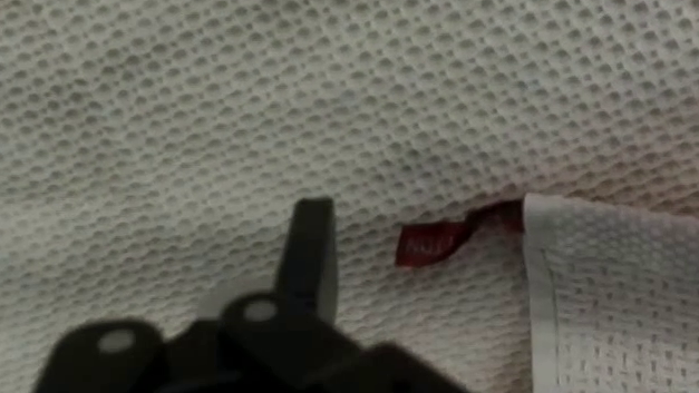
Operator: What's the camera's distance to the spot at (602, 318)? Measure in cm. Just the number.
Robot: 22.3
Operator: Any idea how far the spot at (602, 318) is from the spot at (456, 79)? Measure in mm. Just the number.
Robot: 78
